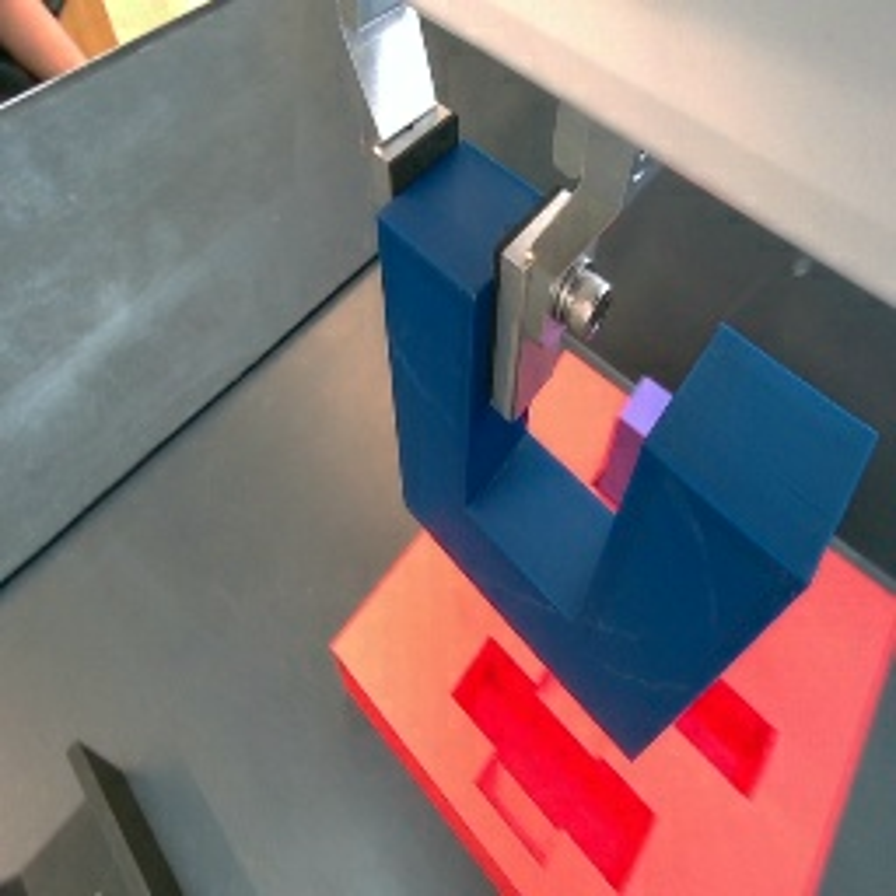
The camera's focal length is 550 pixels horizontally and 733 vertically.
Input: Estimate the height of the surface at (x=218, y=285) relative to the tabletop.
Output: approximately 4.3 centimeters
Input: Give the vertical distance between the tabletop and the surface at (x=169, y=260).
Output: approximately 6.4 centimeters
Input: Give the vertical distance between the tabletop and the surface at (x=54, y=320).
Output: approximately 7.2 centimeters
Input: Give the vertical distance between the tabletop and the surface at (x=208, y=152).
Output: approximately 9.3 centimeters
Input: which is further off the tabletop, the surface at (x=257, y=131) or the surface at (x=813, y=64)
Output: the surface at (x=813, y=64)
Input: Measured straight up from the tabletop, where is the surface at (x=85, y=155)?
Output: approximately 11.8 centimeters
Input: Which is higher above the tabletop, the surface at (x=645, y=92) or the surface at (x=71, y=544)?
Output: the surface at (x=645, y=92)
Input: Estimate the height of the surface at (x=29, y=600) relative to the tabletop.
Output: approximately 0.0 centimeters
